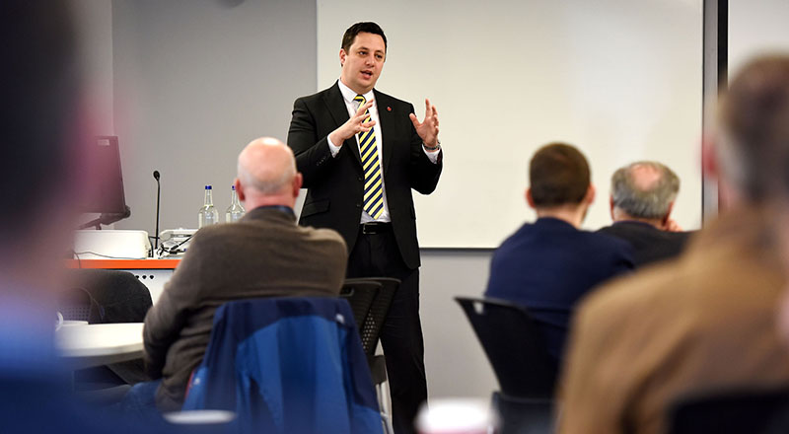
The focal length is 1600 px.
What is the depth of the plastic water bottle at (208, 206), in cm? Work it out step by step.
Opposite edges: (208, 184), (208, 225)
Physical span ~ 25.3 cm
Apparent span = 225 - 184 = 41 px
Depth = focal length * physical span / apparent span = 1600 * 25.3 / 41 = 987.3 cm
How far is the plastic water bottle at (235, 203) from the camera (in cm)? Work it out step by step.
Opposite edges: (234, 185), (226, 222)
Physical span ~ 23.2 cm
Apparent span = sqrt((234 - 226)**2 + (222 - 185)**2) = 38 px
Depth = focal length * physical span / apparent span = 1600 * 23.2 / 38 = 976.8 cm
